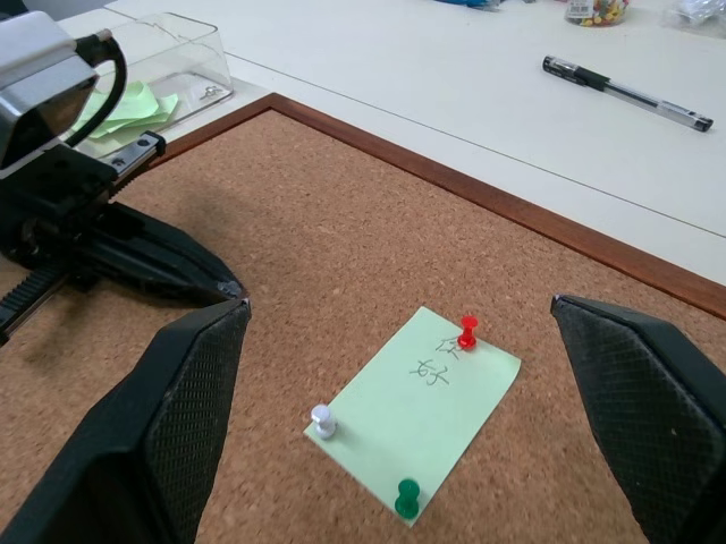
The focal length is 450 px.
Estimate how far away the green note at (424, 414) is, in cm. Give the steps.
True size ≈ 5.0 cm
Edge pixels: (360, 370), (467, 444)
Apparent size = √((467 − 360)² + (444 − 370)²) = 130 px
Depth = focal length × true size / apparent size = 450 × 5.0 / 130 = 17.3 cm
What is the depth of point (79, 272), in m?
0.218
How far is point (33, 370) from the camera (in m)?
0.200
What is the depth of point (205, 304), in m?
0.217
